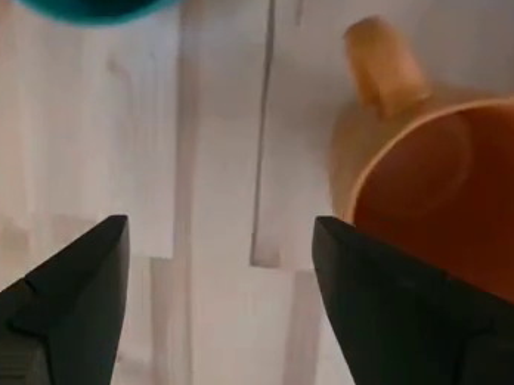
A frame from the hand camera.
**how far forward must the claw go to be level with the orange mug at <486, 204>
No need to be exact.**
approx. 0.09 m

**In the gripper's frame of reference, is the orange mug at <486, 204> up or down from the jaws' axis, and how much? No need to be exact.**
down: 0.04 m

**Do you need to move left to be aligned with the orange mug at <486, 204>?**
no

